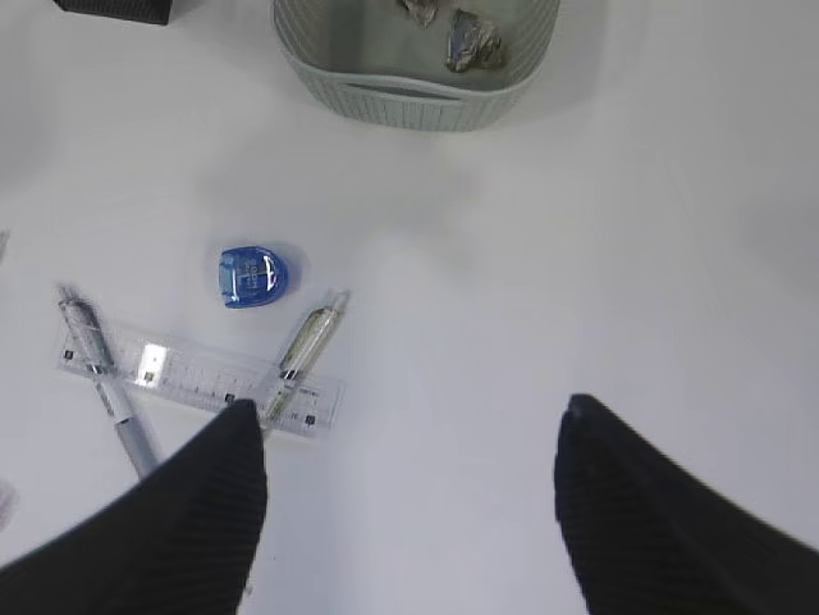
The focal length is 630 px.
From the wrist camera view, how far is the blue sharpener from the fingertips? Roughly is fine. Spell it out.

eleven inches

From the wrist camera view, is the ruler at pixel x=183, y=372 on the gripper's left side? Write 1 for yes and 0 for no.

1

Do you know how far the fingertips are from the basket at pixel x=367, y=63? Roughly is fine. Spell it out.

fourteen inches

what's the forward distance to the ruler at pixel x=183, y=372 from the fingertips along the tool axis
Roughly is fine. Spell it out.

nine inches

